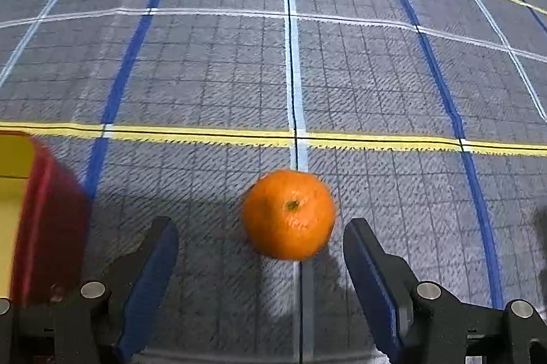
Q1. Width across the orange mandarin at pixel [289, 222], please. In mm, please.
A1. Edge to edge, the orange mandarin at pixel [289, 222] spans 38 millimetres.

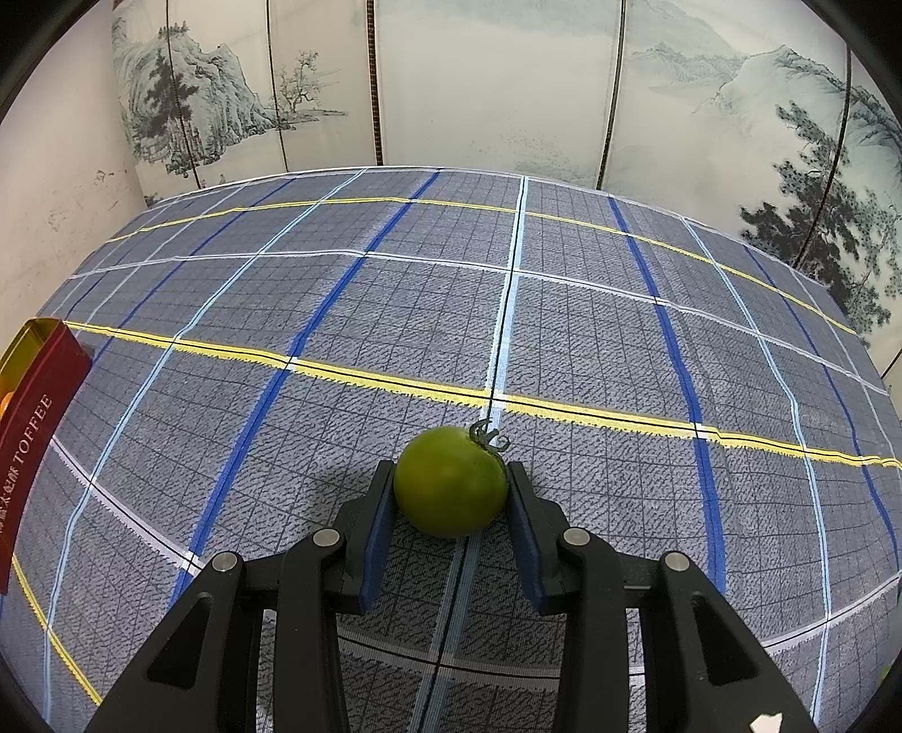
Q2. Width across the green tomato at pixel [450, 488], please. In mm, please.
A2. Edge to edge, the green tomato at pixel [450, 488] spans 35 millimetres.

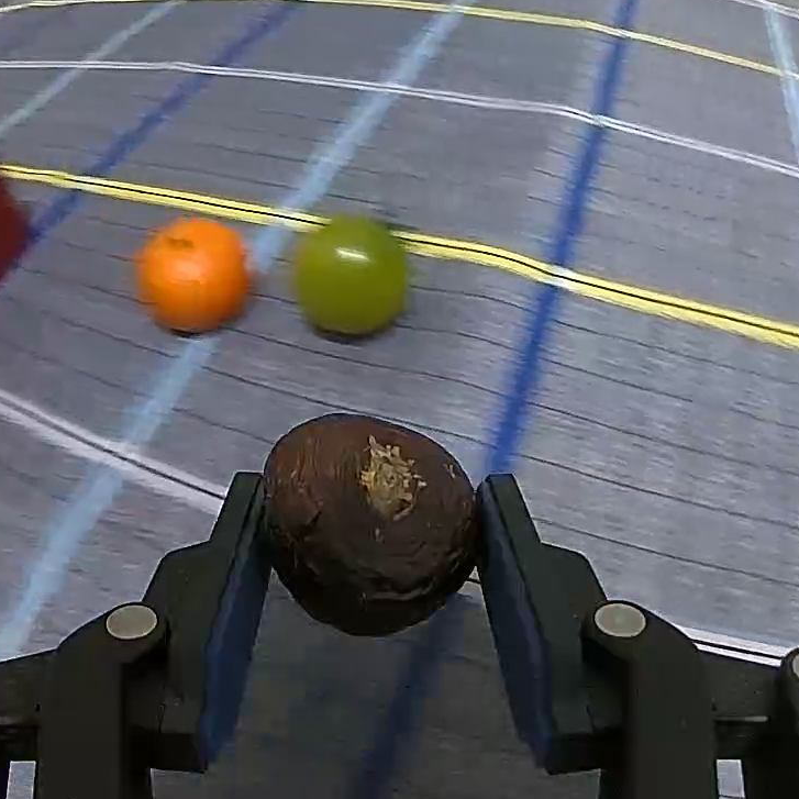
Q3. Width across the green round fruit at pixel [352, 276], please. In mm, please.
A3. Edge to edge, the green round fruit at pixel [352, 276] spans 34 millimetres.

